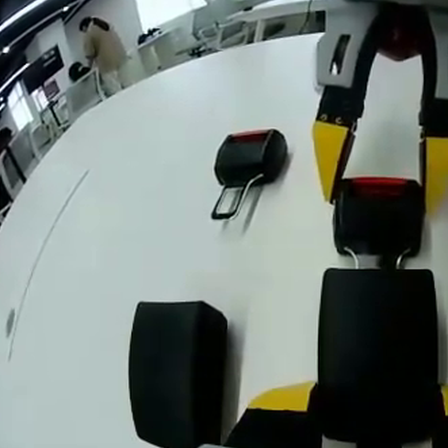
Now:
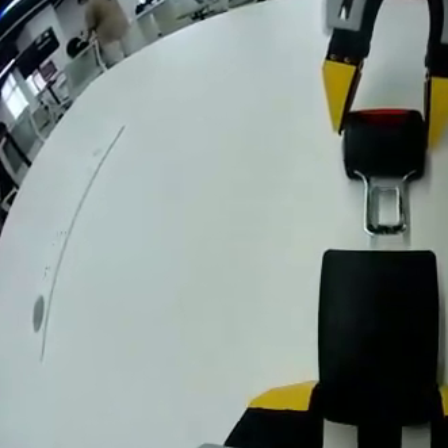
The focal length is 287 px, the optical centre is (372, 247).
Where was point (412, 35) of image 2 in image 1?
hidden
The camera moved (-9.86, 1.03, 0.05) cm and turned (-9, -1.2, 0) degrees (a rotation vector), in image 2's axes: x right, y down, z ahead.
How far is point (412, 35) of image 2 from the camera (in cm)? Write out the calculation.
Same point in image 1: hidden, so can't triangulate
Estimated depth ≈ 27.4 cm
